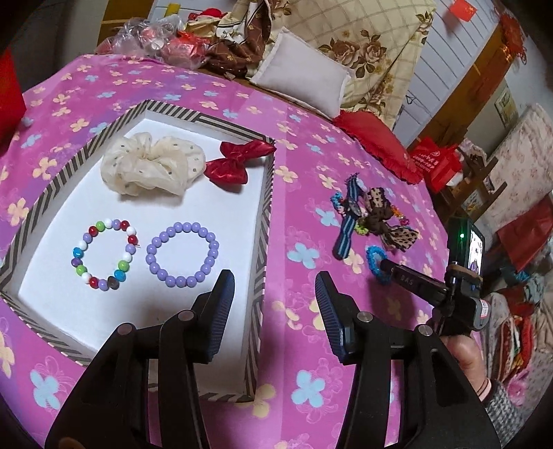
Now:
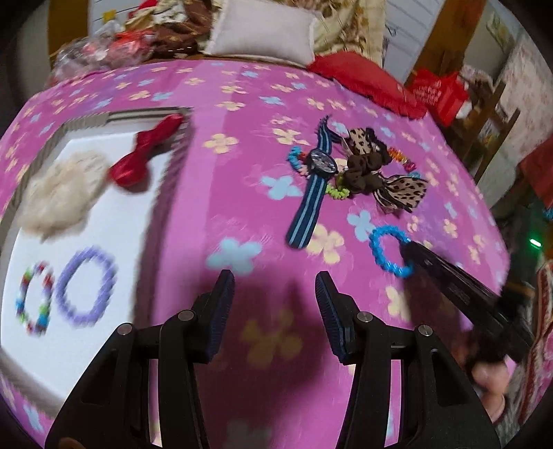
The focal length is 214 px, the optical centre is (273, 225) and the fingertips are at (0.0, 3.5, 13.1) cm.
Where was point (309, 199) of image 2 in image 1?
[345, 230]
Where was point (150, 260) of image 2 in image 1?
[262, 246]
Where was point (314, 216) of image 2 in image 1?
[349, 242]
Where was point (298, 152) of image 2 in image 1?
[340, 196]
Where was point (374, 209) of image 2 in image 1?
[380, 246]
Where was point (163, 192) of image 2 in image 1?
[267, 201]
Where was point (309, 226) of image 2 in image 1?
[347, 247]
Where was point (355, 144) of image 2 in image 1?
[372, 199]
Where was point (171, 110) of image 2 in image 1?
[258, 136]
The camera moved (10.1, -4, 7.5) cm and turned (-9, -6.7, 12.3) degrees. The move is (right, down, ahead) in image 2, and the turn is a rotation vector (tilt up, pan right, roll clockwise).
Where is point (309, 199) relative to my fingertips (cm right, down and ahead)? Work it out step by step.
Match in image 1: (345, 230)
Lens distortion: too large to triangulate
Depth by eye ~ 21.2 cm
Right of the camera = (x - centre x) * depth / focal length = (309 - 273) * 21.2 / 214 = 3.6 cm
Down from the camera = (y - centre y) * depth / focal length = (199 - 225) * 21.2 / 214 = -2.6 cm
From the fingertips = (right, down, depth) - fingertips = (3.6, -2.6, 21.2) - (0.0, 3.5, 13.1) = (3.6, -6.1, 8.1) cm
Is that point where the fingertips would close? no
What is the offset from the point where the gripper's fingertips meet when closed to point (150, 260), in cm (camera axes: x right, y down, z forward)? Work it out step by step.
Match in image 1: (262, 246)
Lens distortion: too large to triangulate
Depth by eye ~ 13.8 cm
Right of the camera ~ -9.1 cm
Down from the camera ~ 2.6 cm
From the fingertips = (right, down, depth) - fingertips = (-9.1, 2.6, 13.8) - (0.0, 3.5, 13.1) = (-9.1, -0.9, 0.7) cm
Is that point where the fingertips would close? no
